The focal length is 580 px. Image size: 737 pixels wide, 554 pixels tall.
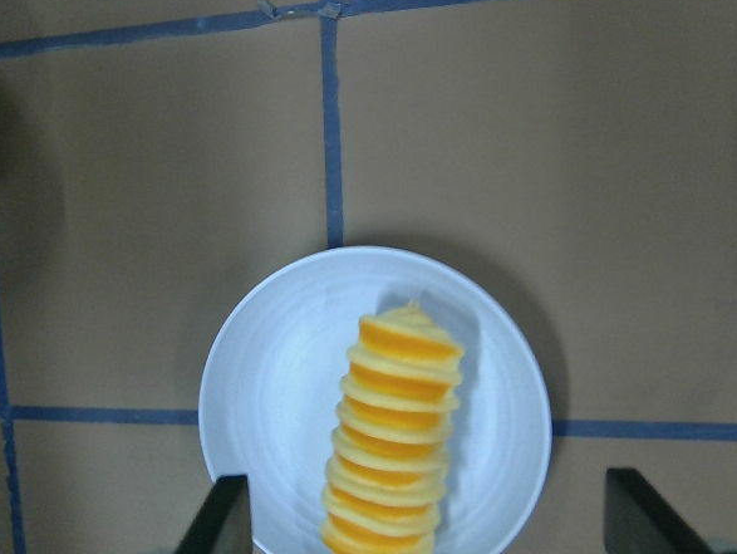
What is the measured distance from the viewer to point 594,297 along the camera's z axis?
12.48 inches

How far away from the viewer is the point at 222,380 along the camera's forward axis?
13.73 inches

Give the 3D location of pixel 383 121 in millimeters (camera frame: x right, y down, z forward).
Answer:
(9, -88, 330)

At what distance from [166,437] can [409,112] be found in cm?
25.8

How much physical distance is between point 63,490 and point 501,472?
0.297 metres

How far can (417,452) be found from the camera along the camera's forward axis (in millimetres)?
306

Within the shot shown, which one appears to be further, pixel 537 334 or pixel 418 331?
pixel 537 334

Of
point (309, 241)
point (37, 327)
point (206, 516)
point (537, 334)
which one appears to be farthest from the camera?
point (37, 327)

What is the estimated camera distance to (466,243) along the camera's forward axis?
0.329m

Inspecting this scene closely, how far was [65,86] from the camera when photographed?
0.369 meters

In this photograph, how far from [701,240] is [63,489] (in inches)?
16.97

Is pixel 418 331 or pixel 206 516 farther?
pixel 418 331

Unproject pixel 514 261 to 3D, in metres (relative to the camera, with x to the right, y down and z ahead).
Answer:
(0.081, -0.008, 0.324)

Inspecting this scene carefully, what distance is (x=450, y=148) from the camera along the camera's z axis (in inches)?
12.75

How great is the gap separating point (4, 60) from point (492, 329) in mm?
350

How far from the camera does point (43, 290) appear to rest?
39.1 centimetres

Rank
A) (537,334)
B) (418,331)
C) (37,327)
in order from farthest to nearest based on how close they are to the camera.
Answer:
(37,327), (537,334), (418,331)

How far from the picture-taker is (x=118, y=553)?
1.322 ft

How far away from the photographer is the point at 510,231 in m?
0.323

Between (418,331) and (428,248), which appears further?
(428,248)

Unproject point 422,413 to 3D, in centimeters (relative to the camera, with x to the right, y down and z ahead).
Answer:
(2.8, 7.1, 30.3)

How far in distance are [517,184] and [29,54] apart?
315mm

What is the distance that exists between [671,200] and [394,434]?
0.619 ft
